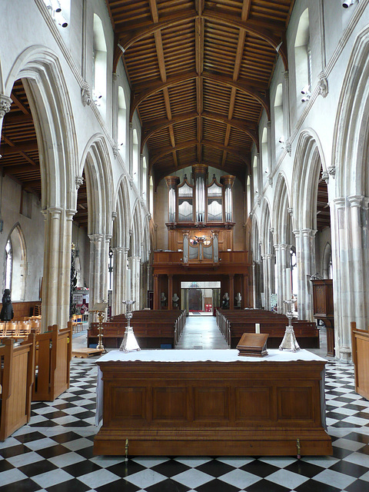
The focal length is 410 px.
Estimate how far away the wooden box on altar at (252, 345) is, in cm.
385.4
